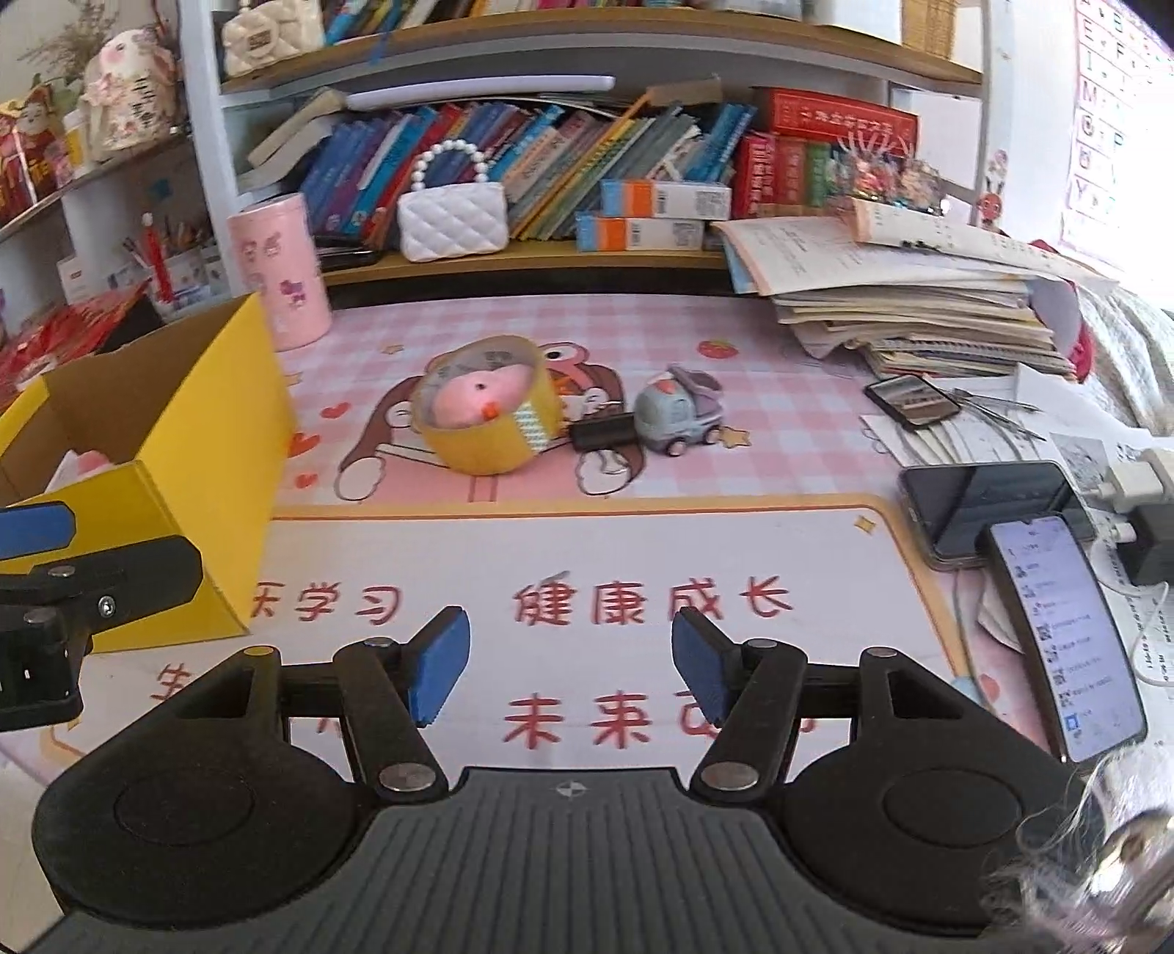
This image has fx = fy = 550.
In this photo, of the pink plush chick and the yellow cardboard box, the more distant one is the pink plush chick.
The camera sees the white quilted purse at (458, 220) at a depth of 56.5 cm.
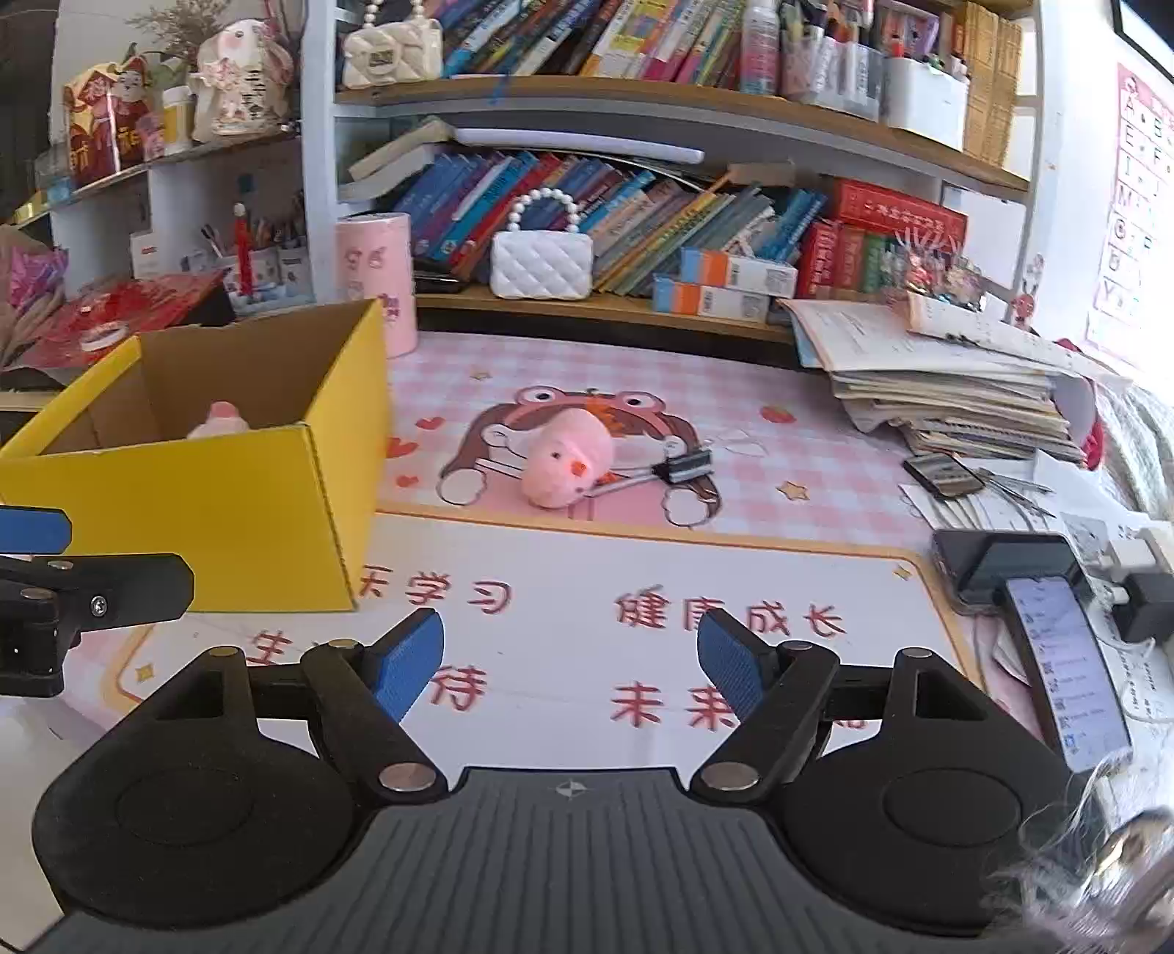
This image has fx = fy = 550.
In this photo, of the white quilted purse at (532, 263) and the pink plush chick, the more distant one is the white quilted purse.
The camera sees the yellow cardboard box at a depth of 23.9 cm.
